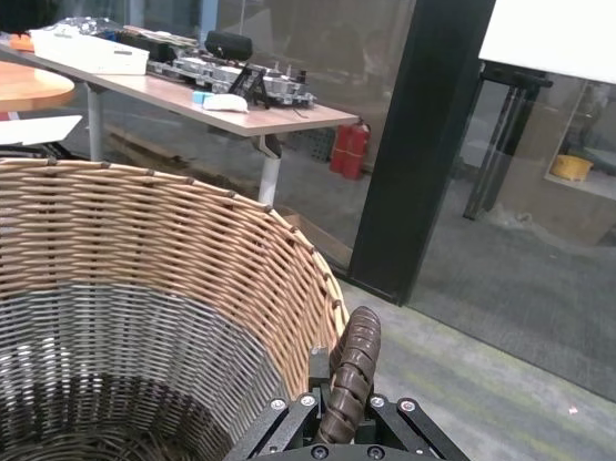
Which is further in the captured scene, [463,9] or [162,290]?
[463,9]

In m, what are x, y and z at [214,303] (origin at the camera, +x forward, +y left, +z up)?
(0.447, 0.096, -0.075)

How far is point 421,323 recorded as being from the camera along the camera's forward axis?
5.894 ft

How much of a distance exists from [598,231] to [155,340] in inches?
60.77

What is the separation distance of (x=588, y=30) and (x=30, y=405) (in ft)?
5.342

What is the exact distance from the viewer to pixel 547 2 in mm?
1352

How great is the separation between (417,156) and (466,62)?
36.4cm

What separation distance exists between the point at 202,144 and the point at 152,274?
2251 millimetres

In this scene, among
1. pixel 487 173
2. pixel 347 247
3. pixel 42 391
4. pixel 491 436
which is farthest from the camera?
pixel 347 247

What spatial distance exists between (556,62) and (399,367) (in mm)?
1123

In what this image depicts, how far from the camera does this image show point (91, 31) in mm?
1824

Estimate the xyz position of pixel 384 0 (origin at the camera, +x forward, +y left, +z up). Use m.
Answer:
(1.667, -0.288, 0.866)

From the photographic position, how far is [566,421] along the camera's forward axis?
1.422 metres

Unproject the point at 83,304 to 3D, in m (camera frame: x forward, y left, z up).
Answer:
(0.426, 0.220, -0.073)

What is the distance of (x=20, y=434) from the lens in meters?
0.412

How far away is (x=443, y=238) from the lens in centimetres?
177.3

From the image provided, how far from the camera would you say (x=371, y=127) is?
1830 millimetres

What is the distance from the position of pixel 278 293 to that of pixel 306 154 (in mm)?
1685

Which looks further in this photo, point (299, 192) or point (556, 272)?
point (299, 192)

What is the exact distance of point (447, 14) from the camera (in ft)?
4.930

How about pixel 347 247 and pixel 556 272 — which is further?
pixel 347 247

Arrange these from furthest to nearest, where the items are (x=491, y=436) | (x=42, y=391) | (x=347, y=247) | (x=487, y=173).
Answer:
(x=347, y=247), (x=487, y=173), (x=491, y=436), (x=42, y=391)

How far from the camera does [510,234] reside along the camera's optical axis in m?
1.637
